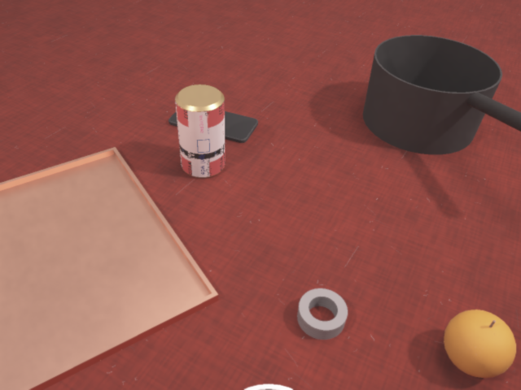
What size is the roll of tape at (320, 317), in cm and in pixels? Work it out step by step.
True size ≈ 5.5 cm
Opposite edges: (315, 338), (328, 290)
Size in the image = √((328 − 315)² + (338 − 290)²) = 50 px
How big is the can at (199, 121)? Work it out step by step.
True size ≈ 13.2 cm
Opposite edges: (199, 84), (199, 177)
Size in the image = 177 − 84 = 93 px
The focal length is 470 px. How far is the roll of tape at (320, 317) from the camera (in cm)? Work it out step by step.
Distance = focal length × true size ÷ size in the image = 470 × 5.5 ÷ 50 = 51.7 cm
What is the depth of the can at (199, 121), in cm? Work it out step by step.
Distance = focal length × true size ÷ size in the image = 470 × 13.2 ÷ 93 = 66.7 cm
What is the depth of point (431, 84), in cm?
87.2
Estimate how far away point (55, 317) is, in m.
0.505
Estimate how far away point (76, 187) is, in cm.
65.8
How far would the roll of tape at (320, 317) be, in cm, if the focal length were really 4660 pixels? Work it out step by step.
Distance = focal length × true size ÷ size in the image = 4660 × 5.5 ÷ 50 = 512.6 cm
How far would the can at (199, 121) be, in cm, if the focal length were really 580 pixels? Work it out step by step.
Distance = focal length × true size ÷ size in the image = 580 × 13.2 ÷ 93 = 82.3 cm
